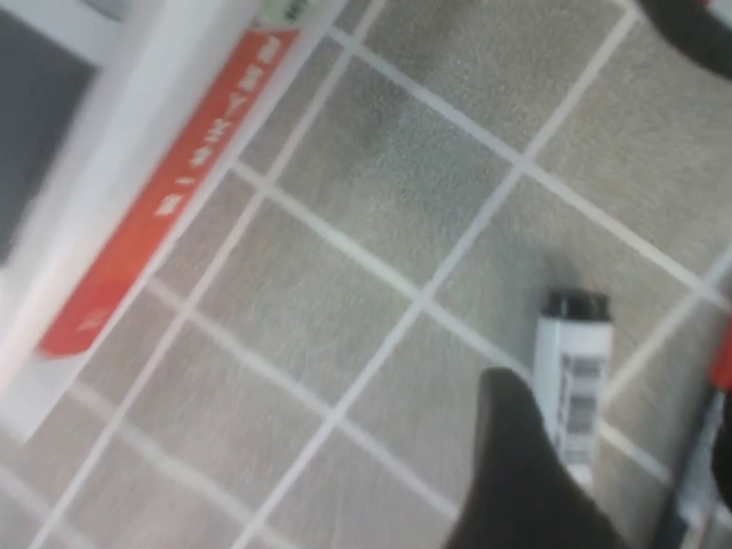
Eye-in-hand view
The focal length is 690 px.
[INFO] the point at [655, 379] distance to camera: 0.161 m
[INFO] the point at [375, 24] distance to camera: 0.163 m
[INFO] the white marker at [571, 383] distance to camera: 0.161 m
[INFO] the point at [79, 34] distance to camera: 0.144 m
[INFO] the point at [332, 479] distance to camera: 0.184 m
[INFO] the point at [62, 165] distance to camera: 0.149 m
